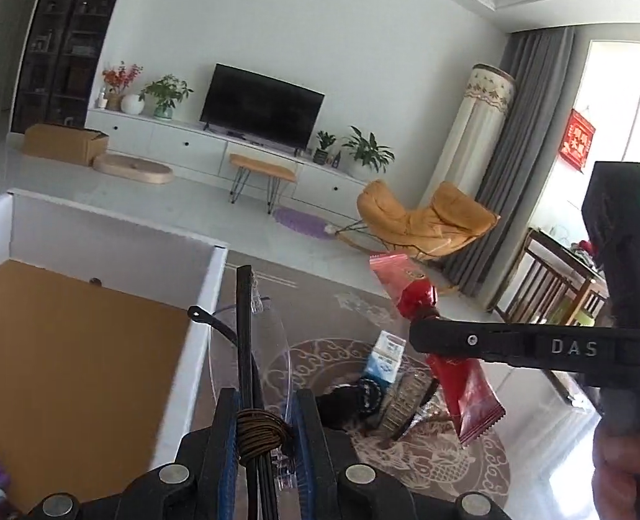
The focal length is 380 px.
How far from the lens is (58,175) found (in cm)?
211.4

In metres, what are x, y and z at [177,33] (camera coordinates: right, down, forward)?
(-1.061, -1.887, 2.555)

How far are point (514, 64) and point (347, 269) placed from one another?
236.2 centimetres

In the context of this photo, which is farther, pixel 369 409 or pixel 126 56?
pixel 126 56

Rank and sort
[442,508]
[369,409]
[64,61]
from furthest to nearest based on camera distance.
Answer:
[64,61], [369,409], [442,508]

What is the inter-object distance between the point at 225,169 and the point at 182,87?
801mm

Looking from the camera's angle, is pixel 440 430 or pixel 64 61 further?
pixel 64 61

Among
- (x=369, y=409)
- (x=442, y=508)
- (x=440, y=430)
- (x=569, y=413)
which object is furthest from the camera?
(x=569, y=413)

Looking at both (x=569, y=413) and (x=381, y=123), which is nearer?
(x=569, y=413)

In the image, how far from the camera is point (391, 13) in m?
2.697

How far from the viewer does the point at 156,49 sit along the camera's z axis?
2576mm

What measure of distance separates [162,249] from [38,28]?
344.4cm

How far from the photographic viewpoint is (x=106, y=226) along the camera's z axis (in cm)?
41.5

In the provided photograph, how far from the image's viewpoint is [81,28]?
2.278m

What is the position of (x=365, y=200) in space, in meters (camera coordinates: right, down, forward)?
(0.285, -0.368, 2.344)

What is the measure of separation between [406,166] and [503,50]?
1.549 meters

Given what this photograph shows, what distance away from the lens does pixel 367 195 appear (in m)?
2.436

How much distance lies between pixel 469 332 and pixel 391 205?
2.348 m

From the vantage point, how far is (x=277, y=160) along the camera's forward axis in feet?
9.250

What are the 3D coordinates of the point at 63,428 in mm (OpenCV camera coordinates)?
(-220, 143, 252)

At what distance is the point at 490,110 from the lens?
2.651m

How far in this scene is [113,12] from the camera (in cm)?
229.1

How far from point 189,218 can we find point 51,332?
1.927 metres
